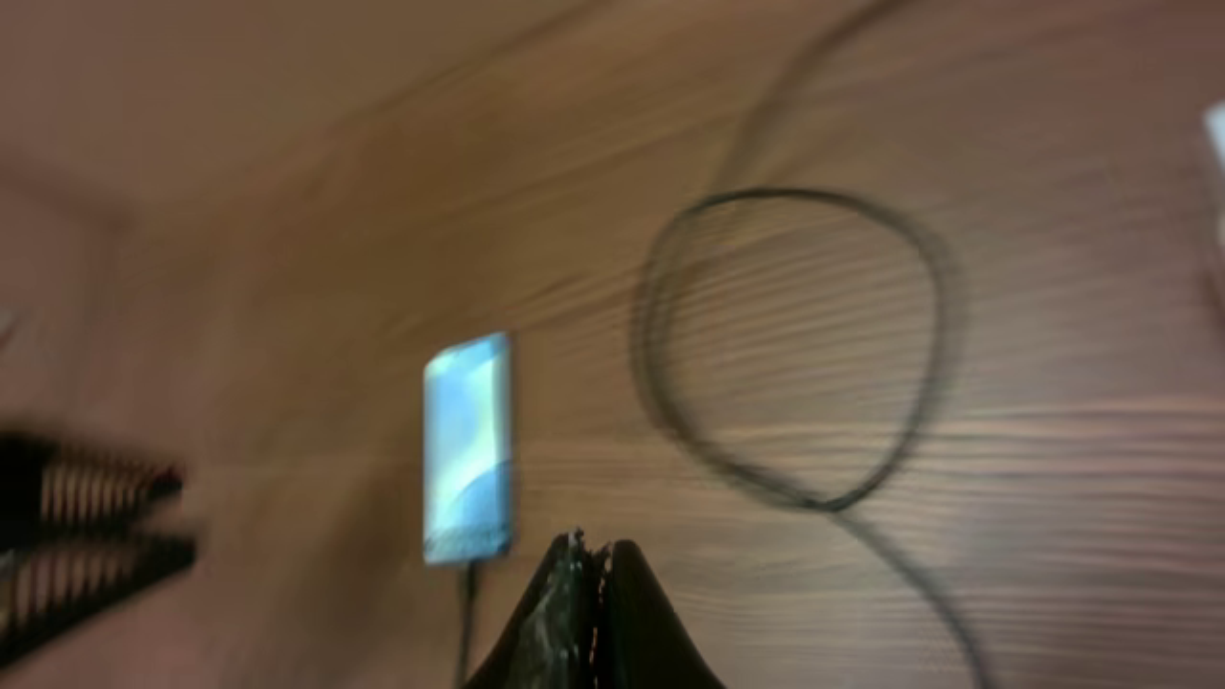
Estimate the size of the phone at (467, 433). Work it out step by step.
True size ≈ 15.9 cm
Edges: (467, 343), (467, 561)
Size in the image = 561 − 343 = 218 px
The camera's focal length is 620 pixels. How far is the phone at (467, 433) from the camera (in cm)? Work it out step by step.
Distance from the camera = focal length × true size ÷ size in the image = 620 × 15.9 ÷ 218 = 45.2 cm
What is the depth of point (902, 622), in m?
0.296
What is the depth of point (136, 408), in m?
0.754
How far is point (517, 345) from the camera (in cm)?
46.8
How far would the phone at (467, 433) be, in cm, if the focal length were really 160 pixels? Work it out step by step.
Distance from the camera = focal length × true size ÷ size in the image = 160 × 15.9 ÷ 218 = 11.7 cm
